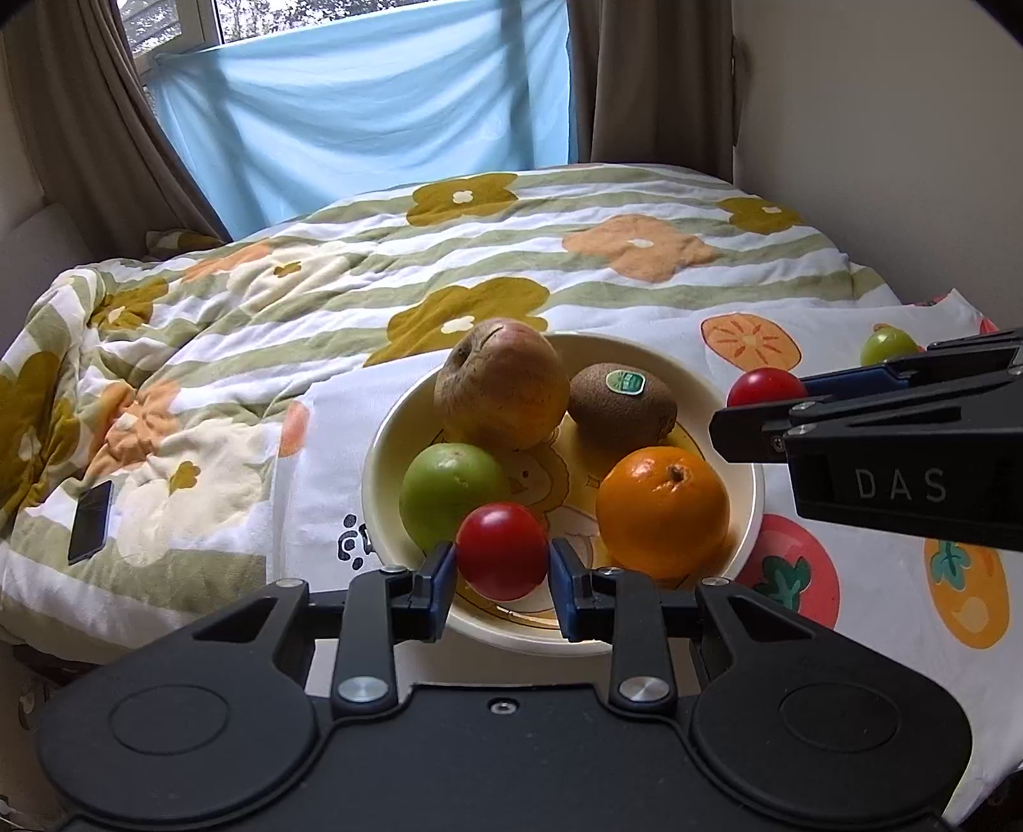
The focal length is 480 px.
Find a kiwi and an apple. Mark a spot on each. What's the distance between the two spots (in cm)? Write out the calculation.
Kiwi: pixel (623, 408), depth ~ 23.8 cm
Apple: pixel (502, 383), depth ~ 21.8 cm
Gap in the image plane ~ 6.2 cm
Depth gap = 23.8 - 21.8 = 2.0 cm
Distance = sqrt(gap in the image plane**2 + depth gap**2) = sqrt(6.2**2 + 2.0**2) = 6.5 cm
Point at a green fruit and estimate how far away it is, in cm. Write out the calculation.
Location: (452, 478)
Edges: (402, 521), (491, 455)
Apparent span = sqrt((491 - 402)**2 + (521 - 455)**2) = 111 px
True span ~ 4.9 cm
Depth = focal length * true span / apparent span = 480 * 4.9 / 111 = 21.2 cm
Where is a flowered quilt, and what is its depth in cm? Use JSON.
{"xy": [158, 379], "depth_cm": 70.7}
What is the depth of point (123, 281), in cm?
89.9
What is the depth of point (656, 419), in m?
0.24
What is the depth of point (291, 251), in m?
0.92
